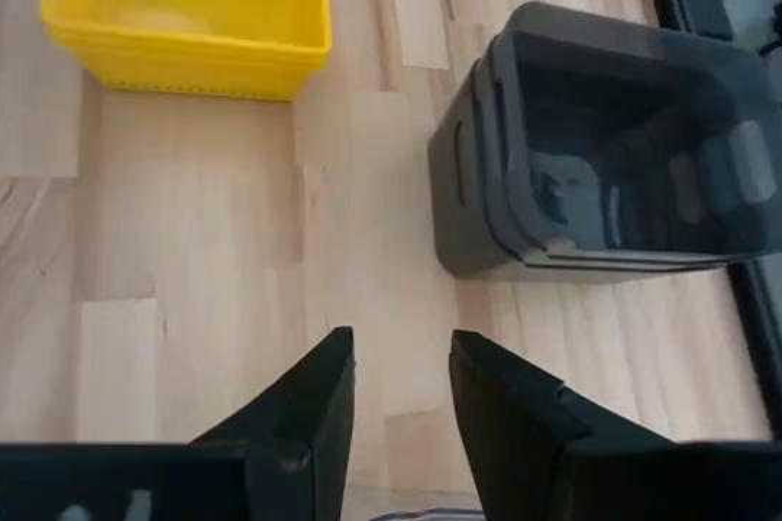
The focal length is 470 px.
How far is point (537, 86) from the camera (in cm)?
32.6
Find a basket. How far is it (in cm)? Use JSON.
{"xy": [216, 48], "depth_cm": 26.3}
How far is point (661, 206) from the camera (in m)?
0.371
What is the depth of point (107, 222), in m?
0.289
